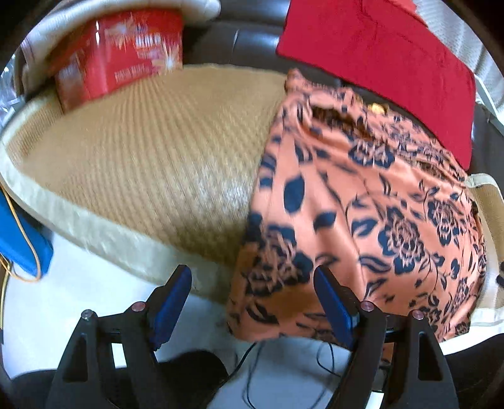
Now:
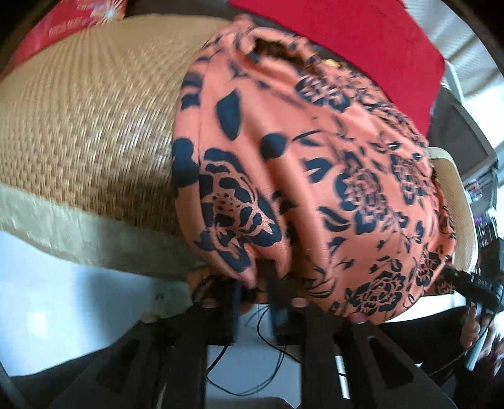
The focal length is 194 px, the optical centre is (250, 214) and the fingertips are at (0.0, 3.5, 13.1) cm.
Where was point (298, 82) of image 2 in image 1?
[351, 148]
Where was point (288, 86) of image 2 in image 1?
[343, 153]
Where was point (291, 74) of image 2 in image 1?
[346, 141]
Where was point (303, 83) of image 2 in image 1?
[356, 148]
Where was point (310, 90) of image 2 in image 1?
[361, 152]
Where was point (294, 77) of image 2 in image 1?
[348, 143]
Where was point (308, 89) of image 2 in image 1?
[360, 152]
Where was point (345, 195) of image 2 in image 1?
[387, 245]
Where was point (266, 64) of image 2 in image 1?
[325, 135]
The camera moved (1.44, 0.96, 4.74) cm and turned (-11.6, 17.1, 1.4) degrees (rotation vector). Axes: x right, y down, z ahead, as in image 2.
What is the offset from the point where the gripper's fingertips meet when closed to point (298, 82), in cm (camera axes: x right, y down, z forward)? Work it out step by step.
Same point in image 1: (351, 148)
Lens distortion: too large to triangulate
Estimated depth ≈ 13.3 cm
Right of the camera ≈ 4.0 cm
Down from the camera ≈ -11.3 cm
Offset = (right, down, depth) - fingertips = (4.0, -11.3, 13.3) - (0.0, 3.5, 13.1) = (4.0, -14.8, 0.2) cm
Is that point where the fingertips would close? no
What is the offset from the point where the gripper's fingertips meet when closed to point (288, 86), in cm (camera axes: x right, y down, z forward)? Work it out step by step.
Same point in image 1: (343, 153)
Lens distortion: too large to triangulate
Estimated depth ≈ 13.3 cm
Right of the camera ≈ 3.1 cm
Down from the camera ≈ -10.6 cm
Offset = (right, down, depth) - fingertips = (3.1, -10.6, 13.3) - (0.0, 3.5, 13.1) = (3.1, -14.1, 0.2) cm
Is that point where the fingertips would close? no
